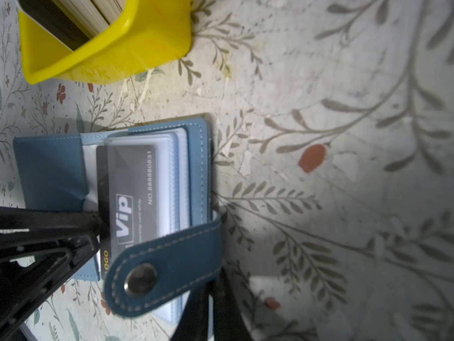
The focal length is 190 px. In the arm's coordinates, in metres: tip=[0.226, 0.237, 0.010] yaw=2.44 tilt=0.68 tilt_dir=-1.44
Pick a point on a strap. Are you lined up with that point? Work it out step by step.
Strap: at (182, 274)
Where the gripper would land if it went straight down: (217, 275)
Gap right in the image ≈ 0.006 m, ignoring height (the point only appears left of the landing spot because of the viewpoint)
Gap up in the image ≈ 0.018 m
Image right, in the arm's axes = (cos(yaw), sin(yaw)) = (cos(2.44), sin(2.44)) = (-0.764, 0.645)
Image up, in the arm's axes = (-sin(yaw), cos(yaw)) = (-0.645, -0.764)
Move = gap right × image right + gap up × image up = 0.006 × (-0.764, 0.645) + 0.018 × (-0.645, -0.764) = (-0.016, -0.010) m
Goal = tip + move = (0.226, 0.237) + (-0.016, -0.010) = (0.210, 0.227) m
Distance to move = √((-0.016)² + (-0.010)²) = 0.019 m
Lined up (within 0.02 m)? 0.019 < 0.02, so yes
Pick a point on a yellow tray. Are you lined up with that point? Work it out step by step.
Yellow tray: at (148, 38)
Where the gripper would land if it went straight down: (217, 275)
Gap right in the image ≈ -0.013 m
Gap up in the image ≈ 0.098 m
Image right, in the arm's axes = (cos(yaw), sin(yaw)) = (cos(2.44), sin(2.44)) = (-0.764, 0.645)
Image up, in the arm's axes = (-sin(yaw), cos(yaw)) = (-0.645, -0.764)
Move = gap right × image right + gap up × image up = -0.013 × (-0.764, 0.645) + 0.098 × (-0.645, -0.764) = (-0.053, -0.083) m
Goal = tip + move = (0.226, 0.237) + (-0.053, -0.083) = (0.173, 0.154) m
Distance to move = √((-0.053)² + (-0.083)²) = 0.098 m
Lined up (within 0.02 m)? 0.098 ≥ 0.02, so no
